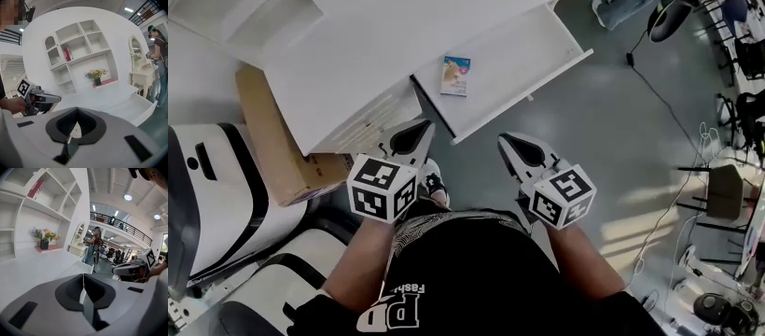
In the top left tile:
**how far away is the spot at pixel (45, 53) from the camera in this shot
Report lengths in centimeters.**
59.8 cm.

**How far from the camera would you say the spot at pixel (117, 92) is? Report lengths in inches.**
19.4 in.

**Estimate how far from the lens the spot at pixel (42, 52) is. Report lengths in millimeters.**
815 mm.

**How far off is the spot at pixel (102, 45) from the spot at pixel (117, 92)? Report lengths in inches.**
31.5 in.

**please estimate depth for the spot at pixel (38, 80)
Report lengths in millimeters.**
978 mm.

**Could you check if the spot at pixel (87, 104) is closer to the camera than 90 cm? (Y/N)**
Y.

